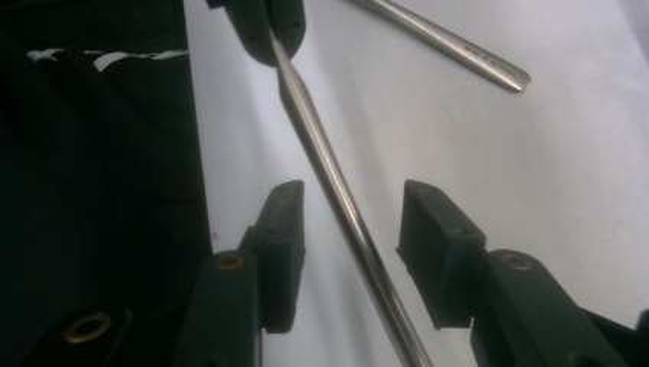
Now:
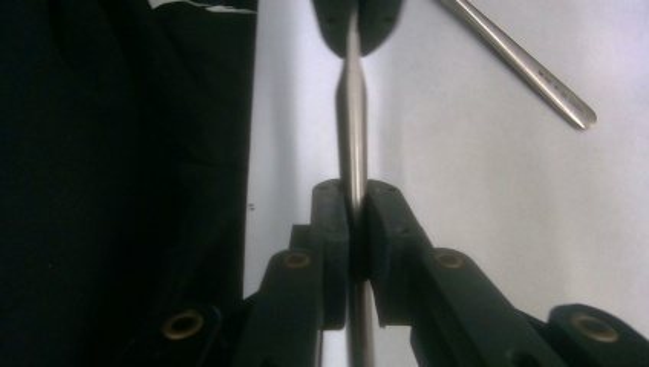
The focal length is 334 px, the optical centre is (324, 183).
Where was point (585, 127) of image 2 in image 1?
[522, 89]
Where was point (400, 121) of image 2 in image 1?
[341, 124]
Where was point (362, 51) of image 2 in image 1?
moved
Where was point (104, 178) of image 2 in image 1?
[79, 238]
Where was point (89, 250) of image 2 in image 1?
[77, 308]
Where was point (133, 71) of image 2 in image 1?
[92, 132]
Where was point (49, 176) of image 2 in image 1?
[24, 248]
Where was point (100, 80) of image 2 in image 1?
[59, 148]
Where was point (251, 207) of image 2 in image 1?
[215, 235]
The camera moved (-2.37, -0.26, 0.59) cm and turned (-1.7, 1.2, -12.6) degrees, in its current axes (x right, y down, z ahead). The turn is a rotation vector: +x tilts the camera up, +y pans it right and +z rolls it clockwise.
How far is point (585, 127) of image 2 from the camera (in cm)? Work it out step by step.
In image 1: (522, 89)
Lens distortion: small
Corrected for the turn = (522, 89) rotated by (1.7, -1.2, 12.6) degrees = (531, 124)
Shift in x = 531 - 585 = -54 px
Pixels from centre = 531 - 324 = 207 px
Depth = (focal length × move right - pixels from centre × move ahead) / shift = (334 × (-2.37) - 207 × 0.59) / (-54) = (-791.58 - 122.13) / (-54) = -913.71 / (-54) = 16.9 cm
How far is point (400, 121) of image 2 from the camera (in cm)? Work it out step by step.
In image 1: (341, 124)
Lens distortion: small
Corrected for the turn = (341, 124) rotated by (1.7, -1.2, 12.6) degrees = (348, 118)
Shift in x = 348 - 400 = -52 px
Pixels from centre = 348 - 324 = 24 px
Depth = (focal length × move right - pixels from centre × move ahead) / shift = (334 × (-2.37) - 24 × 0.59) / (-52) = (-791.58 - 14.16) / (-52) = -805.74 / (-52) = 15.5 cm
